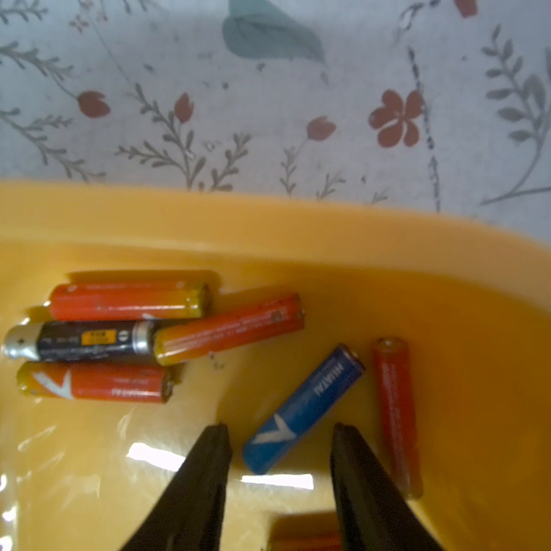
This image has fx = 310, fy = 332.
Looking at the wrist feed, should the fingers be moved up or down to point at the blue battery at column 303, row 410?
Answer: up
Compute the depth of the blue battery at column 303, row 410 in camera coordinates. Give it in inches. Roughly is fine. Digits only.
Answer: 4
